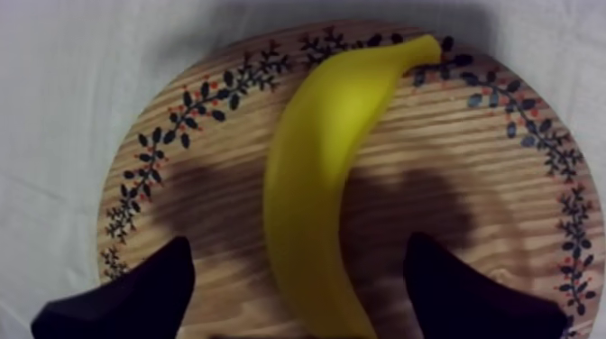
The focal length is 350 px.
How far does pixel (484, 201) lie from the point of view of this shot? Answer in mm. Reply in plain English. Pixel (484, 201) has a depth from the camera of 152 mm.
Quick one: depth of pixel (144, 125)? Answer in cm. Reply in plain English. The estimated depth of pixel (144, 125) from the camera is 16.9 cm.
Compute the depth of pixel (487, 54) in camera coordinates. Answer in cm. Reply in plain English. Looking through the camera, pixel (487, 54) is about 13.7 cm away.
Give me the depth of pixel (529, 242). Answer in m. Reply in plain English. From the viewpoint of this photo, pixel (529, 242) is 0.148 m away.
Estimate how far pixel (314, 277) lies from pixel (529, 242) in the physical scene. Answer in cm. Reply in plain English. The distance from pixel (529, 242) to pixel (314, 277) is 10.8 cm.
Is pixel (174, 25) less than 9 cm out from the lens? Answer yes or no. no
